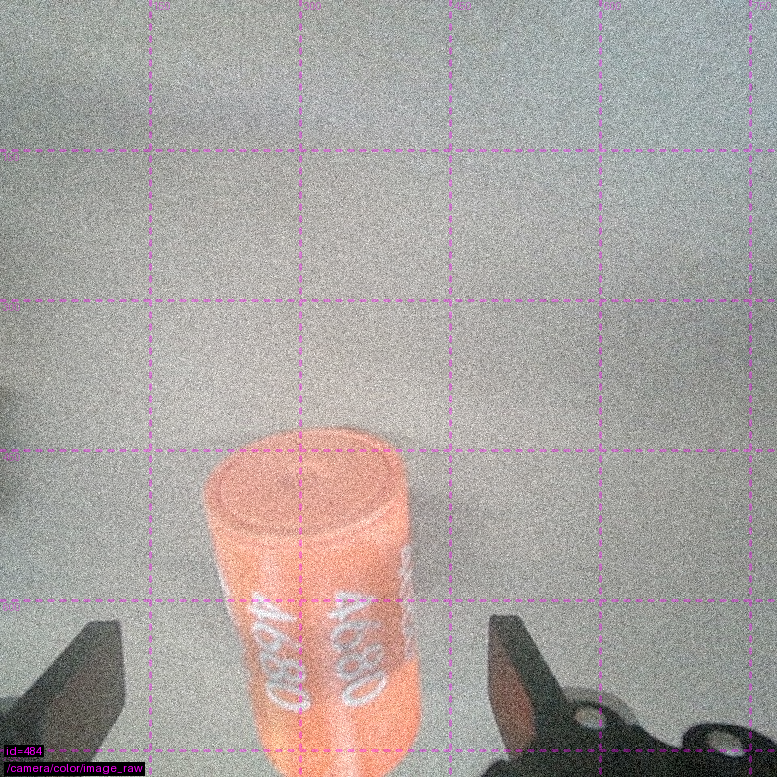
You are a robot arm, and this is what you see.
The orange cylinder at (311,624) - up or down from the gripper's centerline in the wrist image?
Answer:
up
